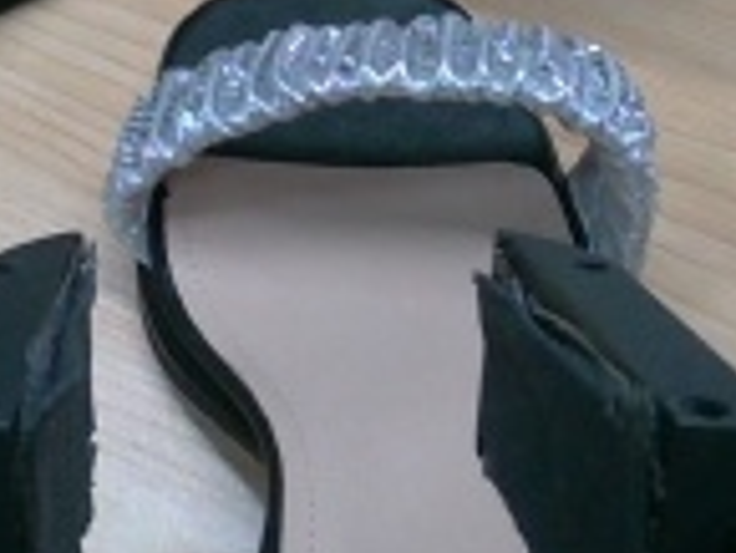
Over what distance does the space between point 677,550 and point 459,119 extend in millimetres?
158

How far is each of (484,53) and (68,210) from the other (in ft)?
0.33

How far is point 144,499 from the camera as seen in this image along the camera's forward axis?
0.647ft

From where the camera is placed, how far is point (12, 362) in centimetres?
7.7

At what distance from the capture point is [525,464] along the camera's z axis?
0.323 ft

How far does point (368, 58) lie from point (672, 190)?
78mm

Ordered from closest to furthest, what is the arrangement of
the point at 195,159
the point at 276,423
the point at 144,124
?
1. the point at 276,423
2. the point at 144,124
3. the point at 195,159

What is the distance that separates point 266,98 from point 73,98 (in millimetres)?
88

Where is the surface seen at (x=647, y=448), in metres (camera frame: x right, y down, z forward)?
(0.018, 0.011, 0.078)

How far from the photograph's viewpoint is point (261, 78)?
196mm

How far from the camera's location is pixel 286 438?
0.17 meters

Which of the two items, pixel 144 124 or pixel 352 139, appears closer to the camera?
pixel 144 124

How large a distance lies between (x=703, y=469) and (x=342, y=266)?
0.441 feet

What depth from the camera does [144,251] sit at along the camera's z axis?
0.705 ft

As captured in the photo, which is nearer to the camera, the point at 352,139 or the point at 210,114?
the point at 210,114

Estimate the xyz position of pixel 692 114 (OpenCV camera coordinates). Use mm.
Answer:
(68, -35, 249)

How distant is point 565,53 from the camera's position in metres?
0.19

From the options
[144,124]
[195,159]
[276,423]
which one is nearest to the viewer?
[276,423]

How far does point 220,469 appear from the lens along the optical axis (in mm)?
200

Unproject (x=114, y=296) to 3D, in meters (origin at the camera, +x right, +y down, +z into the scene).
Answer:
(-0.053, 0.004, 0.225)

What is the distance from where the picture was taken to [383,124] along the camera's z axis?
22.8 cm

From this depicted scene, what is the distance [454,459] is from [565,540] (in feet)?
0.27
